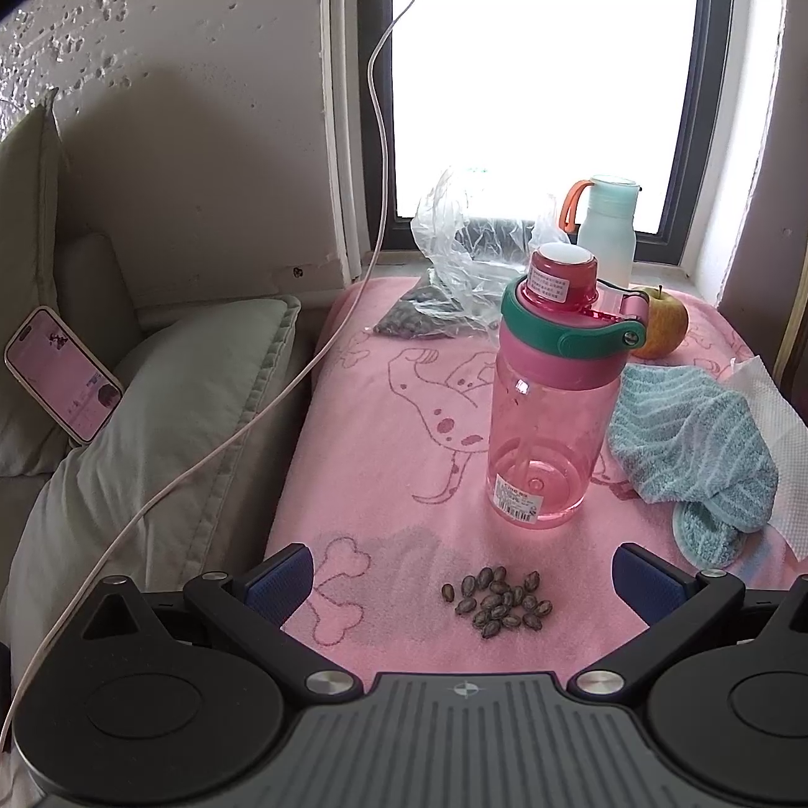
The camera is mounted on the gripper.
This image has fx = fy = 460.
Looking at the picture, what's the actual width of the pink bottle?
7 cm

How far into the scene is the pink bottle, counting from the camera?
20 cm

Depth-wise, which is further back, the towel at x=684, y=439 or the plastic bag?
the plastic bag

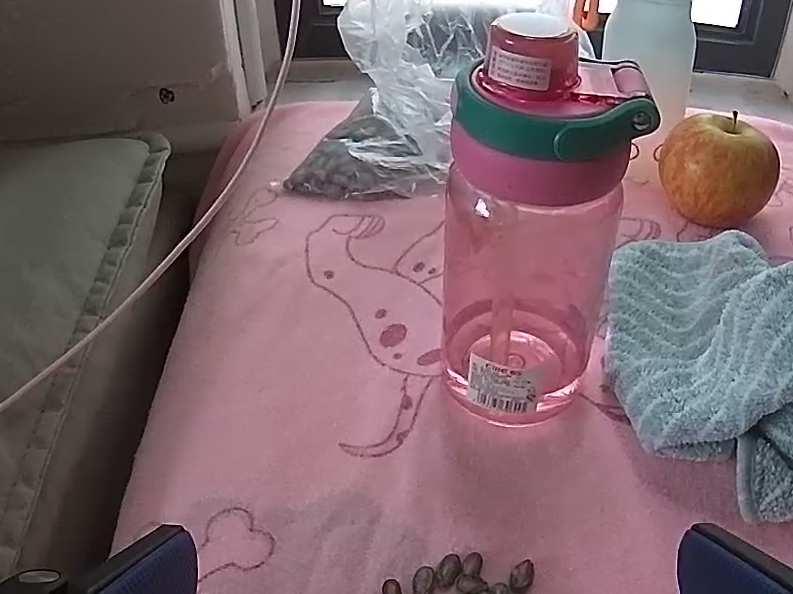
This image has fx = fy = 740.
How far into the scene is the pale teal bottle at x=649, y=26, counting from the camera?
44 cm

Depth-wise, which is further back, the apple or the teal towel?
the apple

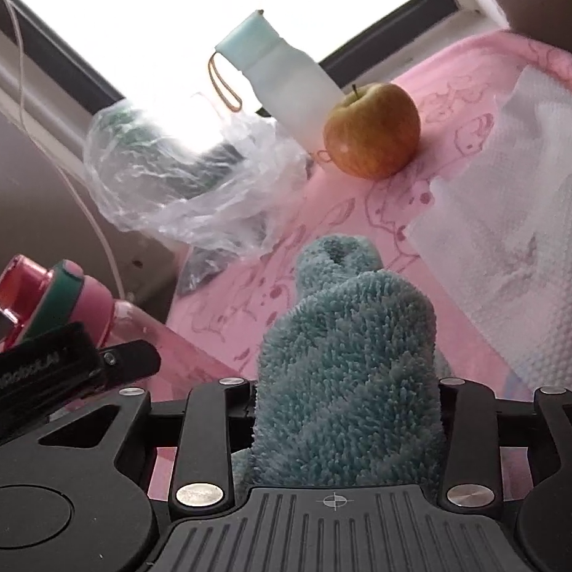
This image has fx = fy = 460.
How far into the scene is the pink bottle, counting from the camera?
19 cm

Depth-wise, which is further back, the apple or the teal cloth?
the apple

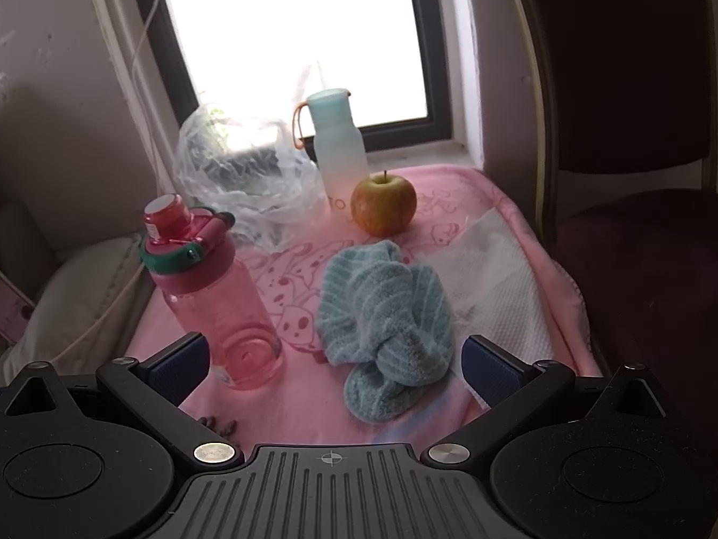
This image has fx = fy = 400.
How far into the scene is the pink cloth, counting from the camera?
32 cm

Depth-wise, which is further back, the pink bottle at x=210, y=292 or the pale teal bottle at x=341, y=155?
the pale teal bottle

